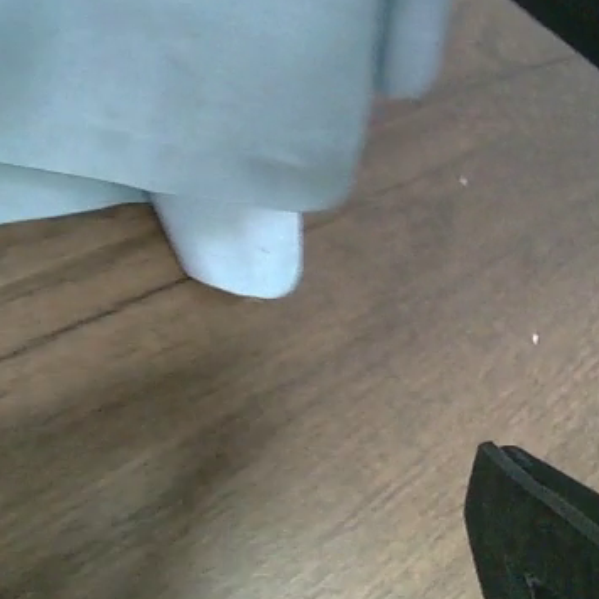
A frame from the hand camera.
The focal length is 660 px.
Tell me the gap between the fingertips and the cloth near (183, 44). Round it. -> The gap is 8 cm.
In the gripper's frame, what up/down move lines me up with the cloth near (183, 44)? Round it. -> Move 5 cm up.
